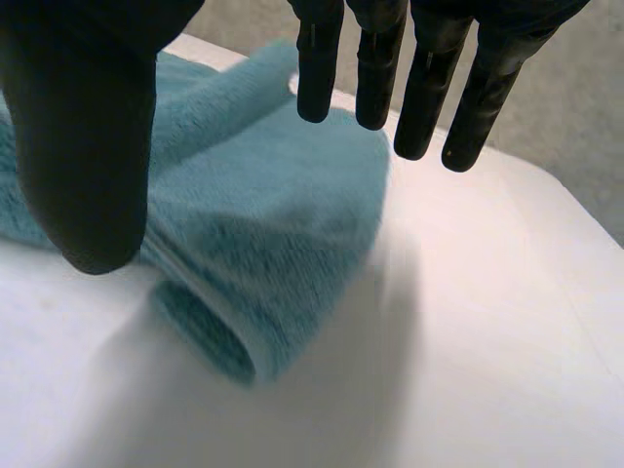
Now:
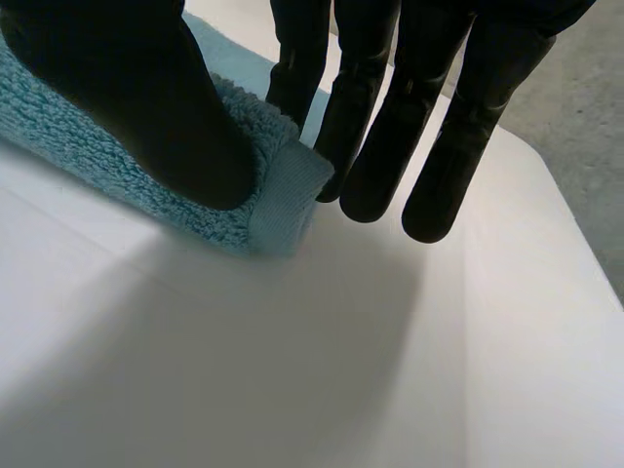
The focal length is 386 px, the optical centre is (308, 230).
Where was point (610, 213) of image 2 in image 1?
[622, 217]
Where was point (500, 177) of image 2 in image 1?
[540, 208]
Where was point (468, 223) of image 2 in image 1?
[543, 257]
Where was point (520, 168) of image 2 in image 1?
[548, 195]
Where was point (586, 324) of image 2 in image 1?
out of view
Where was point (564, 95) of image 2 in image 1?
[565, 125]
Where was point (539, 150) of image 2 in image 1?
[551, 173]
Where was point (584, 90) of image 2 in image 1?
[582, 119]
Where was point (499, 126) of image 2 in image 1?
[514, 157]
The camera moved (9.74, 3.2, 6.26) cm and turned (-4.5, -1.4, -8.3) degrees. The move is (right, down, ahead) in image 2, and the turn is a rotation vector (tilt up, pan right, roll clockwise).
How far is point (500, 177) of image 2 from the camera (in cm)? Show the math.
Same point in image 1: (540, 208)
Lens distortion: small
With the camera's turn undone = (540, 208) rotated by (4.5, 1.4, 8.3) degrees = (557, 212)
Shift in x = 557 - 500 = 57 px
Pixels from centre = 557 - 308 = 249 px
Depth = (focal length × move right - pixels from centre × move ahead) / shift = (386 × 9.74 - 249 × 6.26) / 57 = (3759.64 - 1558.74) / 57 = 2200.9 / 57 = 38.6 cm
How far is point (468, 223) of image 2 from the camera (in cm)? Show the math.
Same point in image 1: (543, 257)
Lens distortion: small
With the camera's turn undone = (543, 257) rotated by (4.5, 1.4, 8.3) degrees = (550, 262)
Shift in x = 550 - 468 = 82 px
Pixels from centre = 550 - 308 = 242 px
Depth = (focal length × move right - pixels from centre × move ahead) / shift = (386 × 9.74 - 242 × 6.26) / 82 = (3759.64 - 1514.92) / 82 = 2244.72 / 82 = 27.4 cm
